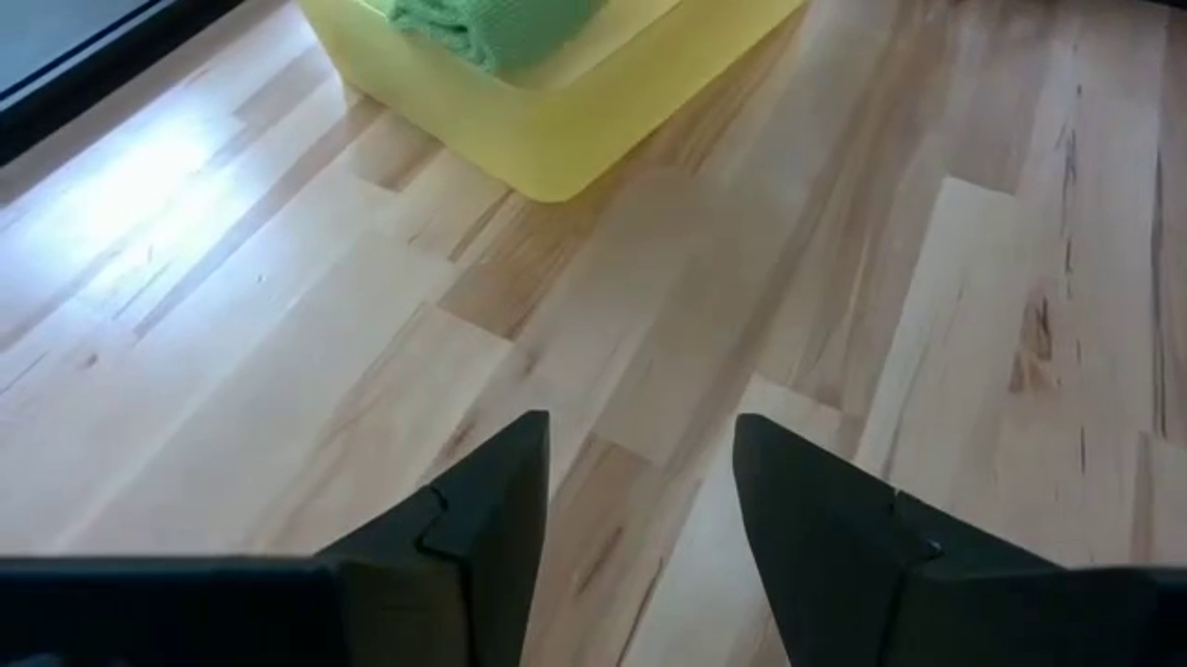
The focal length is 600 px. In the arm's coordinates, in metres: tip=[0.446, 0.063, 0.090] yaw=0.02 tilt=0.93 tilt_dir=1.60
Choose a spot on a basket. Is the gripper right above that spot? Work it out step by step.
Basket: pixel (559, 130)
Where the gripper would land: (634, 572)
Gap right in the image ~ -0.026 m
Gap up in the image ~ 0.154 m
Image right, in the arm's axes = (cos(yaw), sin(yaw)) = (cos(0.02), sin(0.02)) = (1.000, 0.020)
Image up, in the arm's axes = (-sin(yaw), cos(yaw)) = (-0.020, 1.000)
Move = gap right * image right + gap up * image up = -0.026 * (1.000, 0.020) + 0.154 * (-0.020, 1.000) = (-0.029, 0.153) m
New position = tip + move = (0.446, 0.063) + (-0.029, 0.153) = (0.417, 0.216) m
Distance to move = sqrt((-0.029)**2 + 0.153**2) = 0.156 m
Lined up (within 0.02 m)? 0.156 >= 0.02, so no
